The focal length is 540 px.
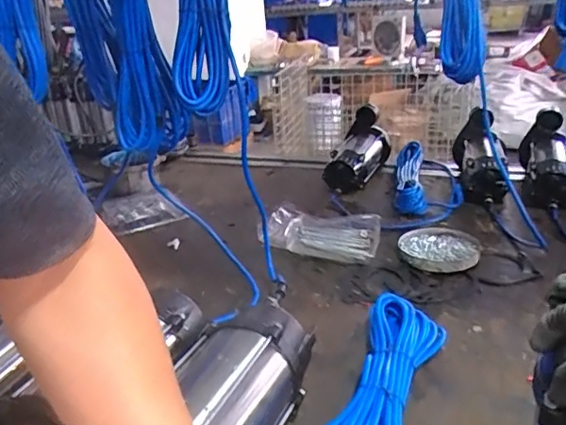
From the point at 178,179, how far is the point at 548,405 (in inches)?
43.46

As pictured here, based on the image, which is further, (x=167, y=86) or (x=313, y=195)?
(x=313, y=195)

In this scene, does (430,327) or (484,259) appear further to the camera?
(484,259)

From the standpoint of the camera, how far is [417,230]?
1021 millimetres

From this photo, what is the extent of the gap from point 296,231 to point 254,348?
48.1 cm

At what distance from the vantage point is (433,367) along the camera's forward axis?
71.1cm

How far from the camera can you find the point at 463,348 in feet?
2.398

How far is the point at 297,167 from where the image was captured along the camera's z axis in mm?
1417

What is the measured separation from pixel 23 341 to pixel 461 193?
3.131 ft

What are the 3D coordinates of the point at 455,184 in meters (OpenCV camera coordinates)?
(0.376, -0.061, 1.179)

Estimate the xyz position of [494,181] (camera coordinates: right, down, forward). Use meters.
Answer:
(0.439, -0.064, 1.120)

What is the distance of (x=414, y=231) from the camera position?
3.337 ft

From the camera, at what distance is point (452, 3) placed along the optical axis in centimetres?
86.8

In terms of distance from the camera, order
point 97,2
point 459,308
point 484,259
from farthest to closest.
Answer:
point 484,259 → point 459,308 → point 97,2

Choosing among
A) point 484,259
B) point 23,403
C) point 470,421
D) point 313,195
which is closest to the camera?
point 23,403

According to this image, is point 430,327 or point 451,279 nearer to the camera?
point 430,327

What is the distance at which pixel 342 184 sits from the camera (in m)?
1.206

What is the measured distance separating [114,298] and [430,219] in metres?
0.815

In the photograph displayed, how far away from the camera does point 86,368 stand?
0.372m

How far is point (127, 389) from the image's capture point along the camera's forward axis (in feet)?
1.222

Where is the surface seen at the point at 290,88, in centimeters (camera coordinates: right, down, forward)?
(3.0, -53.3, 232.0)

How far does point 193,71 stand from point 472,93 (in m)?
2.178

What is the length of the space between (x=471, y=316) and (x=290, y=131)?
75.63 inches
